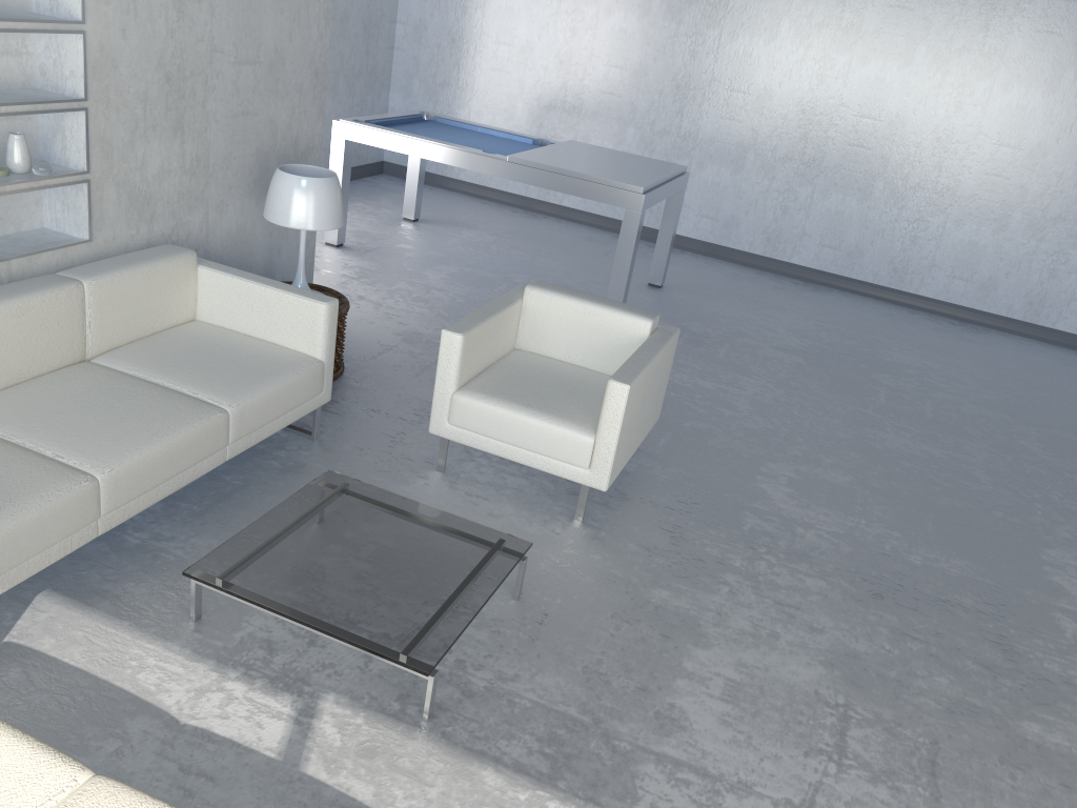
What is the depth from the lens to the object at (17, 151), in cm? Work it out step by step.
Opposite edges: (18, 132), (18, 174)
True span across the line of sight ~ 14.1 cm
Span in the image = 174 - 132 = 42 px
Focal length ~ 930 px
Distance from the camera = focal length * true span / span in the image = 930 * 14.1 / 42 = 312.2 cm
